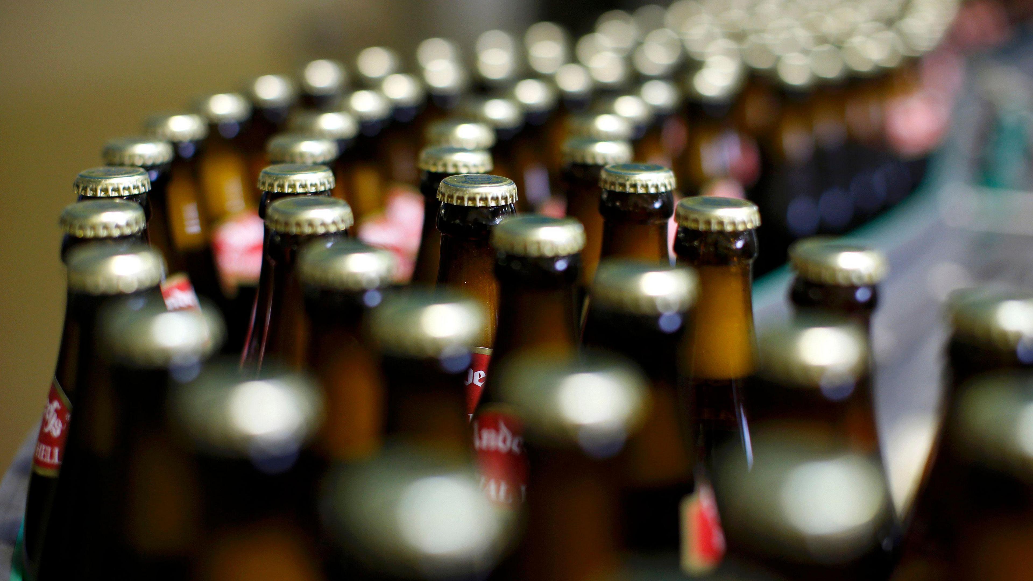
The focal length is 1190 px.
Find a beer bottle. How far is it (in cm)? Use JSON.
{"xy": [652, 344], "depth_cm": 33.2}
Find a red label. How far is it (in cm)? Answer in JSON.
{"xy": [501, 456], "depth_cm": 35.9}
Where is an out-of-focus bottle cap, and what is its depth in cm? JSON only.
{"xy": [837, 262], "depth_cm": 36.7}
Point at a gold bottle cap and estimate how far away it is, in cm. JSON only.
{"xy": [575, 398], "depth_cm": 27.9}
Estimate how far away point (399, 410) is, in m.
0.311
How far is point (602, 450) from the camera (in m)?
0.283
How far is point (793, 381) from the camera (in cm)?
30.2
